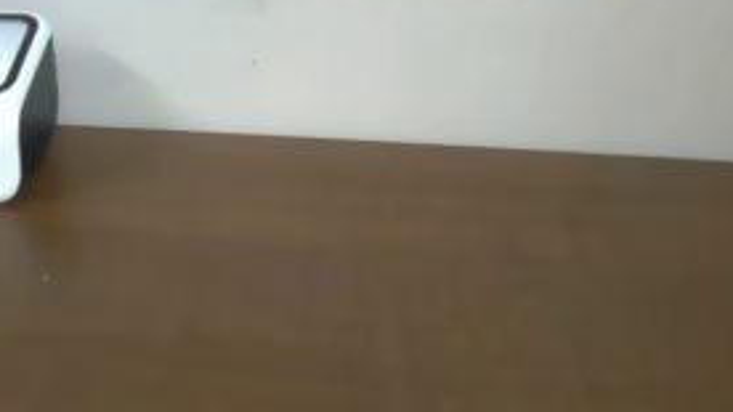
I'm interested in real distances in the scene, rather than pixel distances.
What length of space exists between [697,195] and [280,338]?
312 millimetres

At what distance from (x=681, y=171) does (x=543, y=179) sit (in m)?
0.101

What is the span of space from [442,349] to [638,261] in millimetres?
147

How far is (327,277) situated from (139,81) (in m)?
0.254

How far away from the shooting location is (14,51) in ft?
1.774

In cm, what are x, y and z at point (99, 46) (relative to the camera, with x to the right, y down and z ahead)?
(-19.5, -11.6, 61.4)

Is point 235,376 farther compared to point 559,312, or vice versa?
point 559,312

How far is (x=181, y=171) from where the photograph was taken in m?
0.572

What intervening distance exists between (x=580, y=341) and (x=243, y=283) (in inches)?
6.78

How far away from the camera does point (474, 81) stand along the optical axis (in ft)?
2.037

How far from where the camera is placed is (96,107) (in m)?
0.634

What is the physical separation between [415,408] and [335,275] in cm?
11.1

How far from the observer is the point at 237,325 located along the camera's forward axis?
42.0cm

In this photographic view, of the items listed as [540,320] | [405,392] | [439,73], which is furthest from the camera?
[439,73]

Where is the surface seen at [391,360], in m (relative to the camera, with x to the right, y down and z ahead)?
(0.011, 0.072, 0.405)

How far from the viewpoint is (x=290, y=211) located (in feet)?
1.741

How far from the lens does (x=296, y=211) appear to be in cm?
53.1

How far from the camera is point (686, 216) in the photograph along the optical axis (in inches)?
21.80

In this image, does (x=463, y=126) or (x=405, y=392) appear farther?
(x=463, y=126)

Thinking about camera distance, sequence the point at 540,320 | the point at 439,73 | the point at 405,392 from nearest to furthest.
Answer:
1. the point at 405,392
2. the point at 540,320
3. the point at 439,73

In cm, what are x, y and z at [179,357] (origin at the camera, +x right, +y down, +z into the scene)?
(-8.8, 7.1, 39.5)

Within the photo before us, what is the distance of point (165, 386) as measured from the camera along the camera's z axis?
37.5 cm

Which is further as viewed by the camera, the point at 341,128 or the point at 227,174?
the point at 341,128
